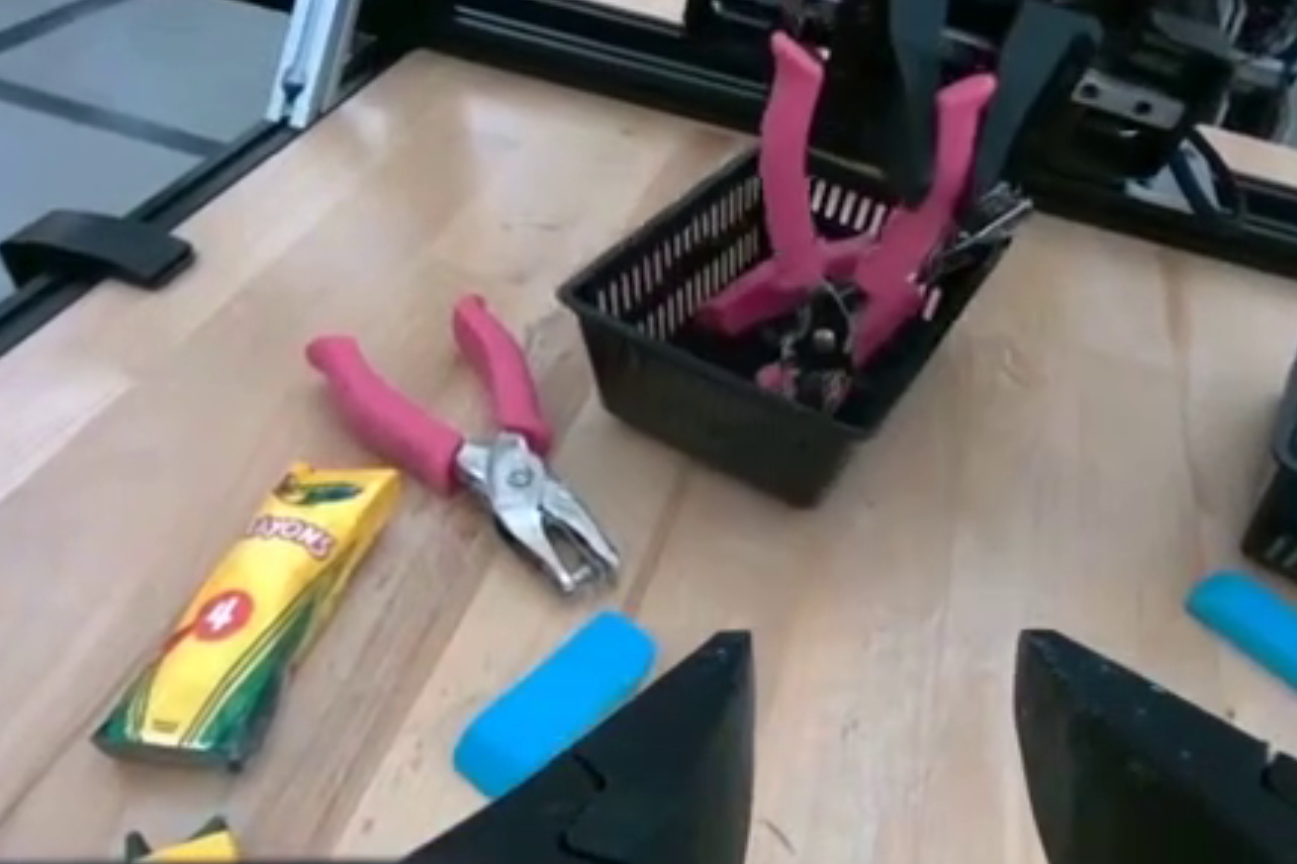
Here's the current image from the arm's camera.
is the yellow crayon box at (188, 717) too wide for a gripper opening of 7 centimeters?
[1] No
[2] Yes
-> [1] No
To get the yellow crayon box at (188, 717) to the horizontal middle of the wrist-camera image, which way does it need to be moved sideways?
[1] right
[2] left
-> [1] right
